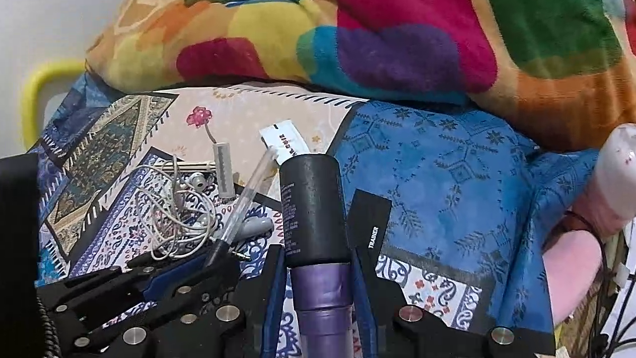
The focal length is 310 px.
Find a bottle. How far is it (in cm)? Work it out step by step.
Position in the image: (313, 204)
Endpoints: (289, 270), (350, 264)
Size in the image = √((350 - 289)² + (270 - 264)²) = 61 px
Actual size ≈ 2.3 cm
Distance = focal length × actual size / size in the image = 310 × 2.3 / 61 = 11.7 cm
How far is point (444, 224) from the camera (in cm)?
17.4
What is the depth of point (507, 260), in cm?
15.1
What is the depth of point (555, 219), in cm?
18.0
